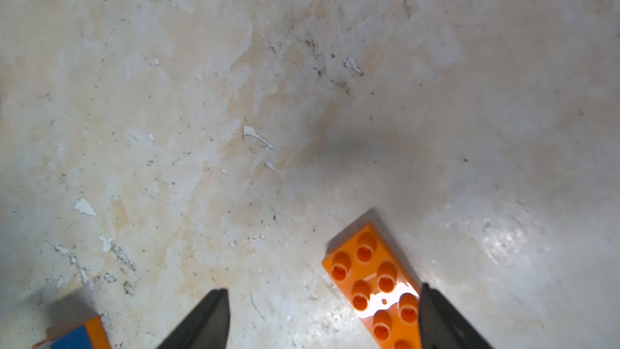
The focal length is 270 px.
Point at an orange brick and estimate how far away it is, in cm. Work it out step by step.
Location: (364, 267)
Opposite edges: (359, 318), (412, 280)
Apparent size = sqrt((412 - 359)^2 + (318 - 280)^2) = 65 px
Physical size: about 3.2 cm
Distance = focal length * physical size / apparent size = 270 * 3.2 / 65 = 13.3 cm
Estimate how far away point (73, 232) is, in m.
0.203
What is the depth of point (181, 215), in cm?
17.4
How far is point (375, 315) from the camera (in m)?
0.133
